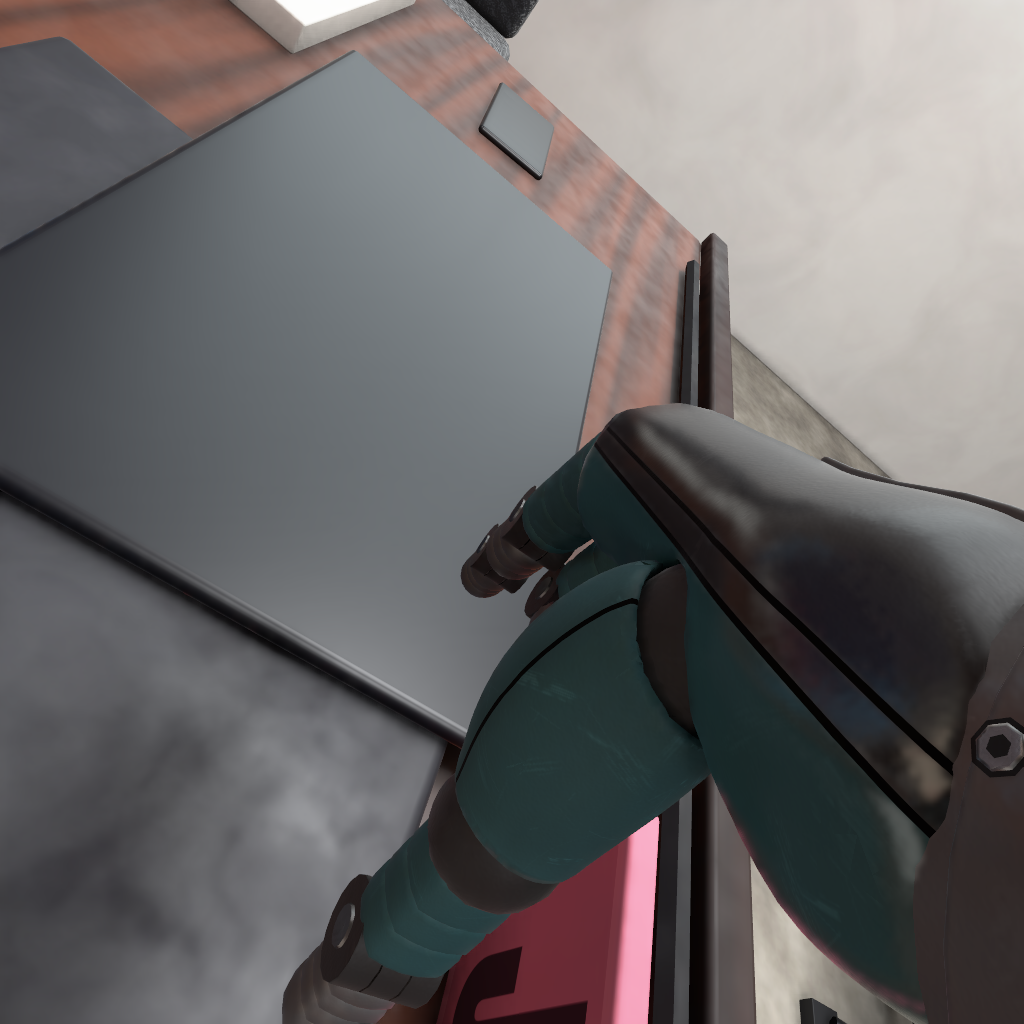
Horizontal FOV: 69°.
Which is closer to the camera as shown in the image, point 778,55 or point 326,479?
point 326,479

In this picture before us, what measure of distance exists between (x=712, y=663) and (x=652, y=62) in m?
3.056

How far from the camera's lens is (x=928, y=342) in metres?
3.057

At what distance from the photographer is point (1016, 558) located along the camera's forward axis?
0.213ft

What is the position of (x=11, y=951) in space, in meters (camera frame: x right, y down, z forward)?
(-0.123, 0.108, 0.181)

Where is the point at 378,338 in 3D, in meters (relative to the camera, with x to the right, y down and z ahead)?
(-0.070, -0.091, 0.387)

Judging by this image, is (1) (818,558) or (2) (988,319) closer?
(1) (818,558)

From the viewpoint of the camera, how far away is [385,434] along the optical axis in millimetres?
350

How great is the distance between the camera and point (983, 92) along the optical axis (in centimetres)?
248.6

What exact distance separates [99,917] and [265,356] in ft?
0.728

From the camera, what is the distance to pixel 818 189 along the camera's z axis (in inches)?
109.30

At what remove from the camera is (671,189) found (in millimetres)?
2882

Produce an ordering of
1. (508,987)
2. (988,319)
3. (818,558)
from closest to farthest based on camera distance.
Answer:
(818,558), (508,987), (988,319)

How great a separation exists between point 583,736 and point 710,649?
23 millimetres

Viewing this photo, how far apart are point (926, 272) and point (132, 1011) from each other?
3.369 metres

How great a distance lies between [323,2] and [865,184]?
2729mm

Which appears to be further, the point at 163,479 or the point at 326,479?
the point at 326,479

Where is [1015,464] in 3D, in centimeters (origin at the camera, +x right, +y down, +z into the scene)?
(226.9, -21.4, 332.5)

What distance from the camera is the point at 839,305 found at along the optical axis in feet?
9.956

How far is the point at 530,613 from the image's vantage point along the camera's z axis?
17.9 cm

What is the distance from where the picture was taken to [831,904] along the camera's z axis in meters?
0.062

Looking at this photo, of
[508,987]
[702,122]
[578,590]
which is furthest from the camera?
[702,122]

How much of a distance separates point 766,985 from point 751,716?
1.585 meters
